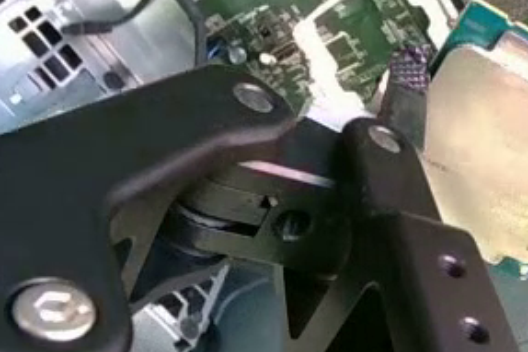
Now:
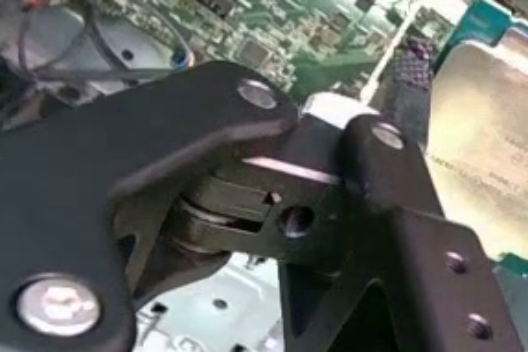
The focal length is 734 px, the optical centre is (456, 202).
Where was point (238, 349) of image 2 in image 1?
hidden
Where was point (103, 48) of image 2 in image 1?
out of view
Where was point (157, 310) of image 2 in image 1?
out of view
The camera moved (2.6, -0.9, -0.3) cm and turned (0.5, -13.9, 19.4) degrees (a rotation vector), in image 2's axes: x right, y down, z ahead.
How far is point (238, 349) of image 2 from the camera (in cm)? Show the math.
In image 1: hidden, so can't triangulate
Estimated depth ≈ 33.6 cm
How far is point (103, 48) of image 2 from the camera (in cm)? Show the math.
In image 1: out of view, so can't triangulate
Estimated depth ≈ 33.1 cm
